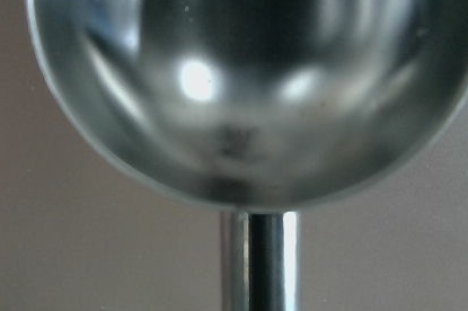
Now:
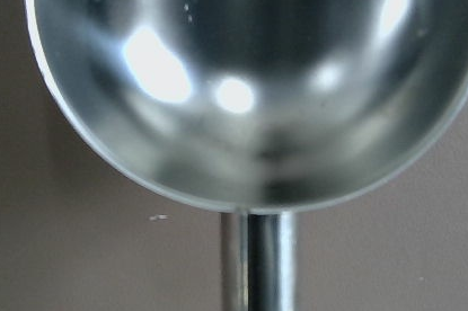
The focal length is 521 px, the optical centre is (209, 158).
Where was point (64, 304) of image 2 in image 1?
[167, 281]
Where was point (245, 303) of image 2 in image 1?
moved
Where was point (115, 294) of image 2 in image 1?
[192, 281]
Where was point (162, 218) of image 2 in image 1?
hidden
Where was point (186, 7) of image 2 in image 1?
moved
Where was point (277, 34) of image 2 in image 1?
moved
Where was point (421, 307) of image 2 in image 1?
out of view
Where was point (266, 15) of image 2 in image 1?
moved
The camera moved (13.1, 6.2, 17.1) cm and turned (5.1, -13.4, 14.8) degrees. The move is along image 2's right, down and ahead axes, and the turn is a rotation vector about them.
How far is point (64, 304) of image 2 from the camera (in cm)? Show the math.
Same point in image 1: (167, 281)
Lens distortion: small
With the camera's turn undone = (167, 281) rotated by (-5.1, 13.4, -14.8) degrees = (329, 324)
Shift in x = 329 - 64 = 265 px
Pixels from centre = 329 - 209 = 120 px
Depth = (focal length * move right - pixels from centre * move ahead) / shift = (521 * 13.1 - 120 * 17.1) / 265 = (6825.1 - 2052) / 265 = 4773.1 / 265 = 18.0 cm
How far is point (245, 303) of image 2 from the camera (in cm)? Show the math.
Same point in image 1: it moved, so can't triangulate
Depth by eye ~ 10.5 cm
